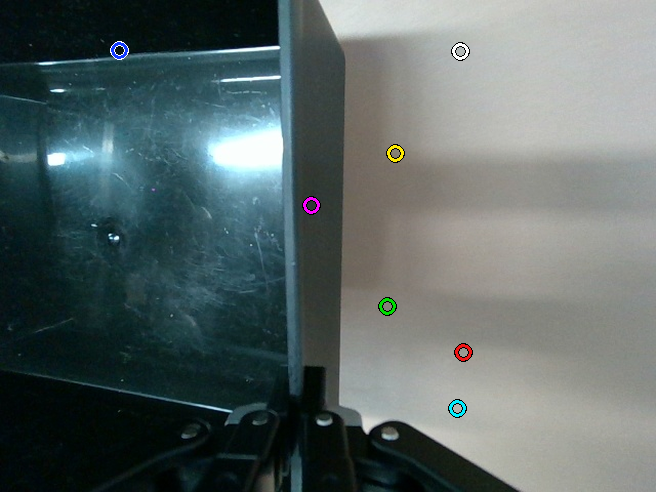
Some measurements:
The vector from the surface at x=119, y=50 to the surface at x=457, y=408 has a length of 0.309 metres.
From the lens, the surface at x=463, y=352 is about 0.261 metres away.
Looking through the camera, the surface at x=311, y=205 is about 0.130 metres away.
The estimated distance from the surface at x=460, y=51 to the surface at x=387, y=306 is 0.156 metres.
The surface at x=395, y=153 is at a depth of 0.230 metres.
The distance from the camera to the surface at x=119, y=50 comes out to 0.219 metres.
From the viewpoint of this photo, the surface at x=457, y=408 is 0.277 metres away.
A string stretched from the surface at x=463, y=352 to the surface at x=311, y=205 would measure 0.181 metres.
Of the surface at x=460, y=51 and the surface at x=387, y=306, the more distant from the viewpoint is the surface at x=387, y=306.
